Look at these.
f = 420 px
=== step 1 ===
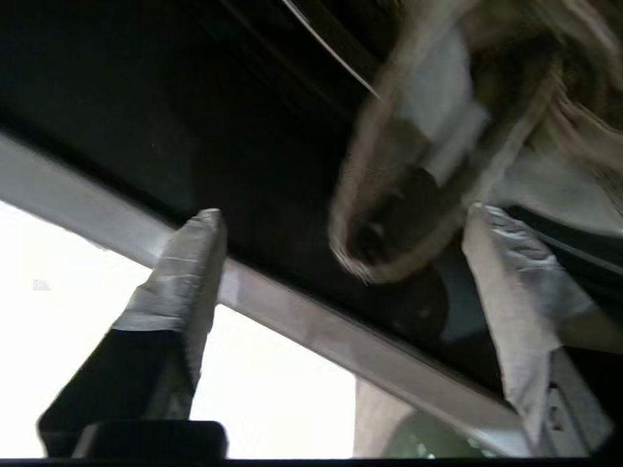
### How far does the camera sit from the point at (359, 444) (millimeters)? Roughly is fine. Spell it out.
five hundred seventy millimetres

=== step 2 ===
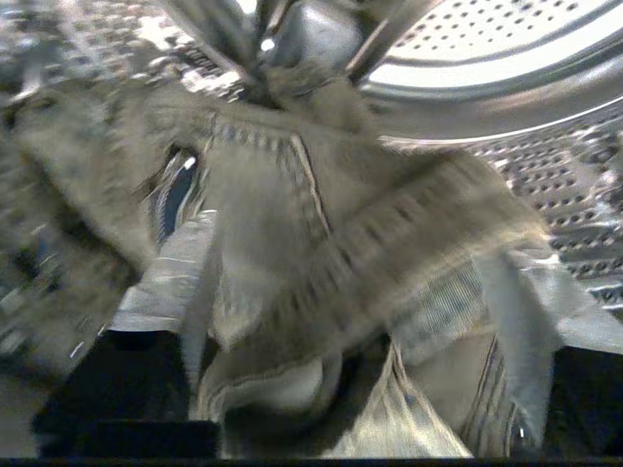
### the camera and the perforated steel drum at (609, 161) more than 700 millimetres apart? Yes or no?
no

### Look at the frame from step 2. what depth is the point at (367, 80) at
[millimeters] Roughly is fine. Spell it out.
four hundred sixty-three millimetres

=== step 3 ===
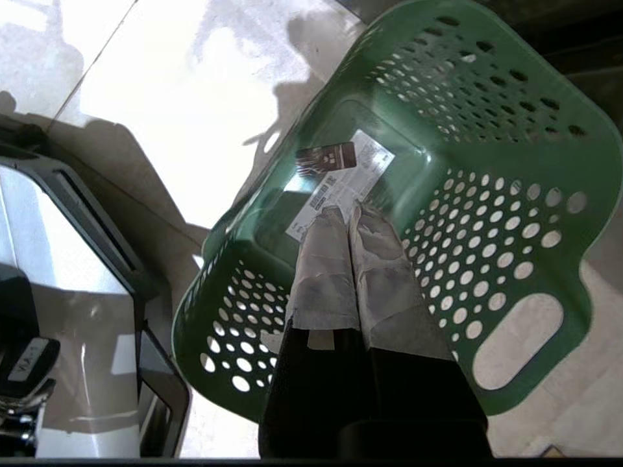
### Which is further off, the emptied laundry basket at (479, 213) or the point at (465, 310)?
the emptied laundry basket at (479, 213)

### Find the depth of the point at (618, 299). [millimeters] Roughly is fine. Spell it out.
seven hundred sixty-two millimetres

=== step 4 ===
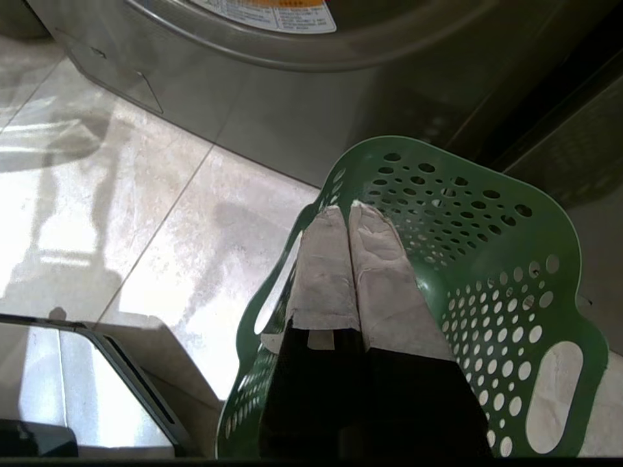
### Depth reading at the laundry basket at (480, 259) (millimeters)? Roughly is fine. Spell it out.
five hundred eighty-nine millimetres

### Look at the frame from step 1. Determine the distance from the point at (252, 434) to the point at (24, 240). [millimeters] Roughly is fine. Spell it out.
three hundred seventy-six millimetres

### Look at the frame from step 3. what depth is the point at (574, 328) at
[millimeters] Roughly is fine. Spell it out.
three hundred thirty-eight millimetres

